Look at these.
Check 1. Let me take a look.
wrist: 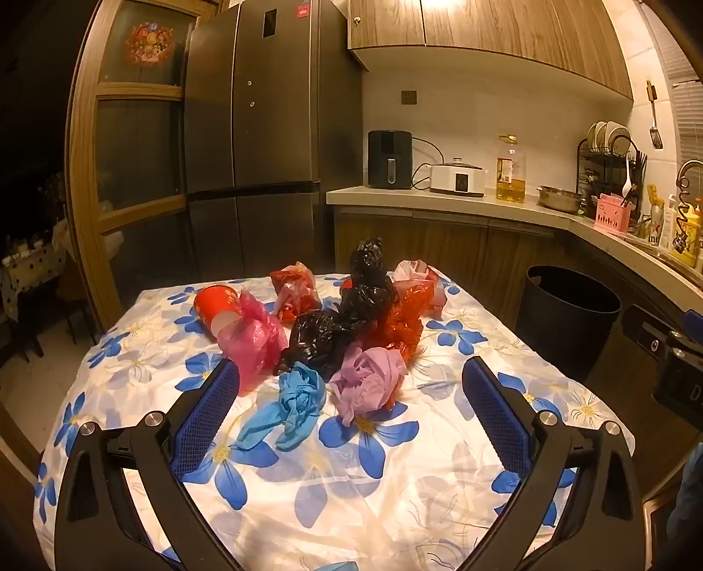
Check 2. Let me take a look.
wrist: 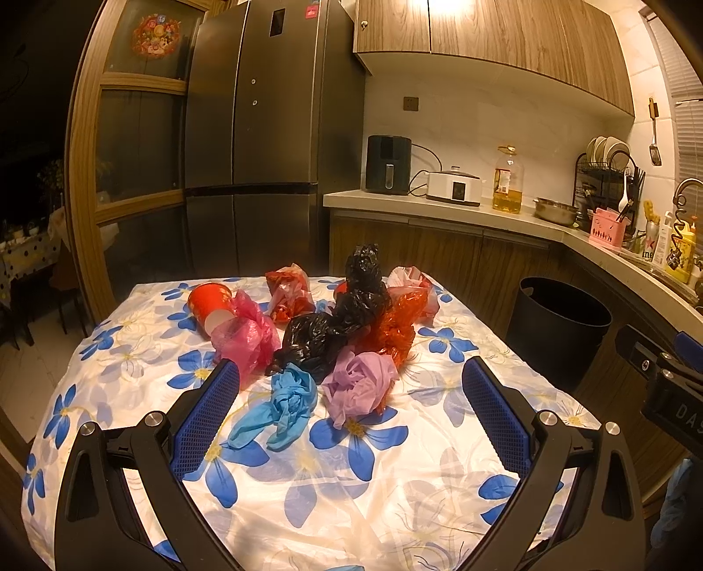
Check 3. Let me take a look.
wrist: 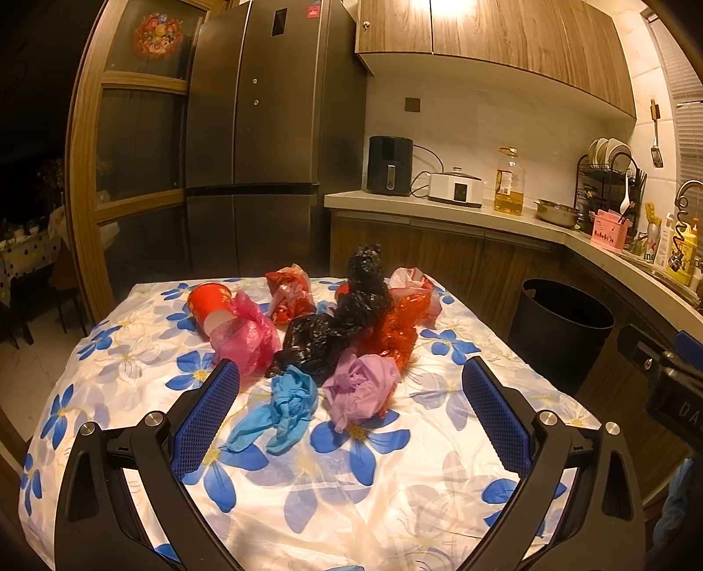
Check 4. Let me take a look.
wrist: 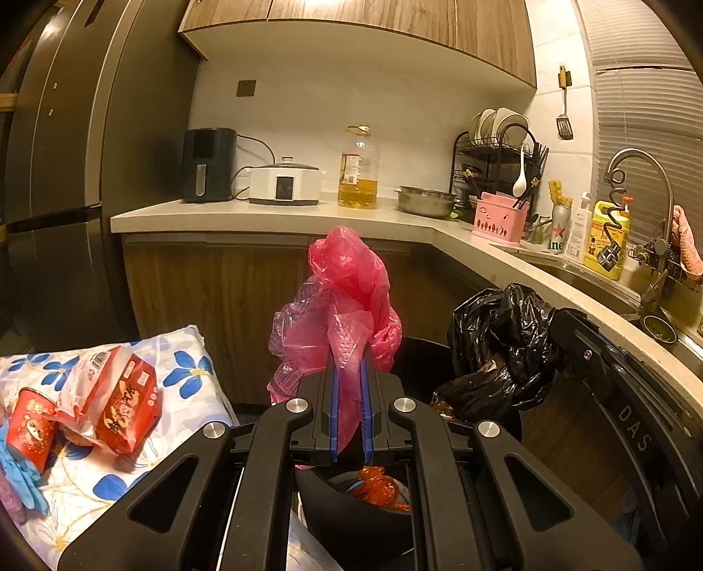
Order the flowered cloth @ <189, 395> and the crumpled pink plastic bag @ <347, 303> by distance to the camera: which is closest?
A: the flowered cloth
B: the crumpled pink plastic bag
B
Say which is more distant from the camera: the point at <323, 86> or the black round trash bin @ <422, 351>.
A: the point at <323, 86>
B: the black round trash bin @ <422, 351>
A
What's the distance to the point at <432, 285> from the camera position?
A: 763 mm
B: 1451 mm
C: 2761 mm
A
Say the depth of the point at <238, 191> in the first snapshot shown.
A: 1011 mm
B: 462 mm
A
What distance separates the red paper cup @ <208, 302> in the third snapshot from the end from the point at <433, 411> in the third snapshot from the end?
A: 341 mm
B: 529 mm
A
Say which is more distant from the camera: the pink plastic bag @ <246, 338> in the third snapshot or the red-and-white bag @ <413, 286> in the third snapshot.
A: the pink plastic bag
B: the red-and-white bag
B
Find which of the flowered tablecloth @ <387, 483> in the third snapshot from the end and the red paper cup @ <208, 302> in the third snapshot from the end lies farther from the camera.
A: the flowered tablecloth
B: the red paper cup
B
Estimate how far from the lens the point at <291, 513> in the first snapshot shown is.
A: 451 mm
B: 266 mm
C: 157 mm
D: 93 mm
C
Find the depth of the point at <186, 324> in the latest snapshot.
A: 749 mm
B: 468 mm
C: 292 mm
A
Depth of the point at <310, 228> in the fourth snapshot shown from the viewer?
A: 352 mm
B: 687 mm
B
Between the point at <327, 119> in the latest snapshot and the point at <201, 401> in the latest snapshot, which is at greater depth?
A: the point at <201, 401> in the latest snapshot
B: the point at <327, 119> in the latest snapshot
B
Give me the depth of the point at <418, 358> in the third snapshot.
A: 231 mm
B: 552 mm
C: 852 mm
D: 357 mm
D
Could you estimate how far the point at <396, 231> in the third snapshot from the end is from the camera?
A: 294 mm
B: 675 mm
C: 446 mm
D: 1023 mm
D
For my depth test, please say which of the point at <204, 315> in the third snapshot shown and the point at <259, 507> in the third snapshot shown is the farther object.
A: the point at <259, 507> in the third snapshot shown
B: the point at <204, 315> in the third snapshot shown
B
